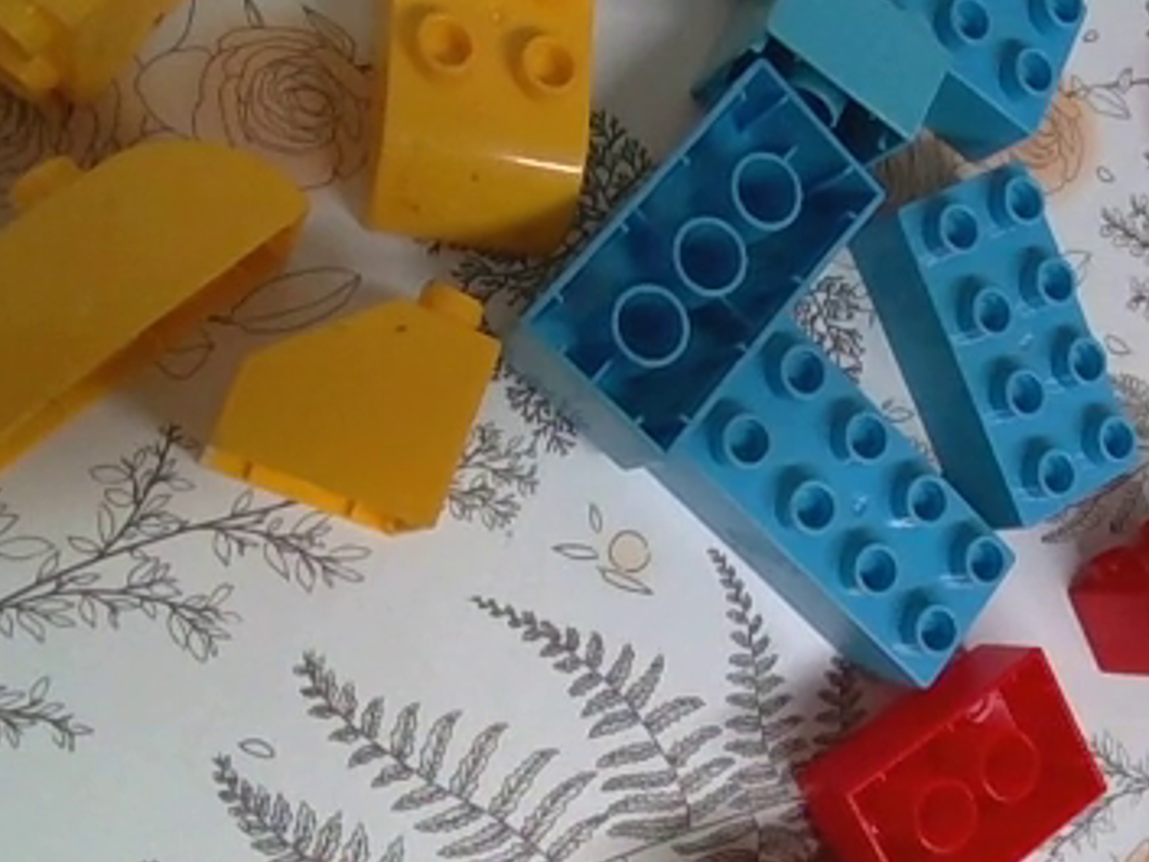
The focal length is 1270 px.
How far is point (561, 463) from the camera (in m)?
0.22
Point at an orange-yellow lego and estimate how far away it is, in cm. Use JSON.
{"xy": [489, 30], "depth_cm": 19.4}
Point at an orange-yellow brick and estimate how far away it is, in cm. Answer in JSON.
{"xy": [349, 414], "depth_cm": 17.2}
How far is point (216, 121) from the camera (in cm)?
19.5
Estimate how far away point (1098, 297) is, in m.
0.27
